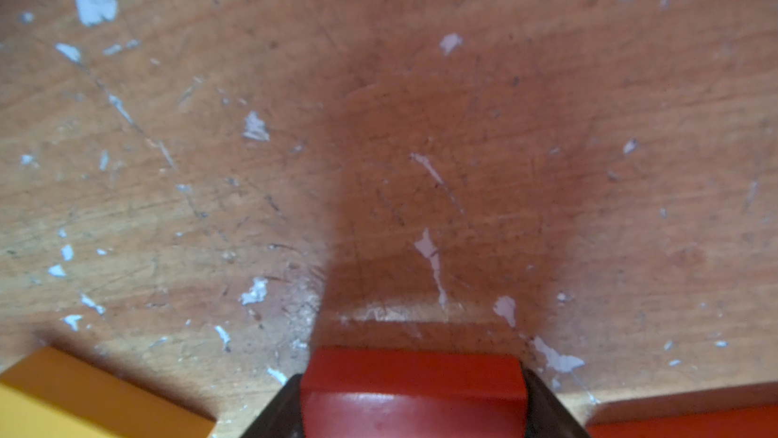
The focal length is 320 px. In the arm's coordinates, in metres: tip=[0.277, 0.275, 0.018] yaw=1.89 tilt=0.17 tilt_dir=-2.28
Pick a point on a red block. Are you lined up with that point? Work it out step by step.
Red block: at (398, 411)
Where the gripper would land: (415, 390)
Error right in the picture ≈ -0.003 m
Error up in the picture ≈ 0.005 m, after correcting for the viewing angle (in raw pixels, the point is below the landing spot)
Picture right, in the arm's axes = (cos(yaw), sin(yaw)) = (cos(1.89), sin(1.89)) = (-0.314, 0.949)
Picture up, in the arm's axes = (-sin(yaw), cos(yaw)) = (-0.949, -0.314)
Move = error right × picture right + error up × picture up = -0.003 × (-0.314, 0.949) + 0.005 × (-0.949, -0.314) = (-0.004, -0.004) m
Target = tip + move = (0.277, 0.275) + (-0.004, -0.004) = (0.273, 0.271) m
Length of the move = √((-0.004)² + (-0.004)²) = 0.006 m
Lined up (within 0.02 m)? 0.006 < 0.02, so yes
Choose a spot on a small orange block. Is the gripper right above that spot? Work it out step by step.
Small orange block: at (71, 419)
Where the gripper would land: (415, 390)
Error right in the picture ≈ -0.102 m
Error up in the picture ≈ -0.008 m
Picture right, in the arm's axes = (cos(yaw), sin(yaw)) = (cos(1.89), sin(1.89)) = (-0.314, 0.949)
Picture up, in the arm's axes = (-sin(yaw), cos(yaw)) = (-0.949, -0.314)
Move = error right × picture right + error up × picture up = -0.102 × (-0.314, 0.949) + (-0.008) × (-0.949, -0.314) = (0.040, -0.094) m
Target = tip + move = (0.277, 0.275) + (0.040, -0.094) = (0.317, 0.181) m
Length of the move = √(0.040² + (-0.094)²) = 0.102 m
Lined up (within 0.02 m)? 0.102 ≥ 0.02, so no
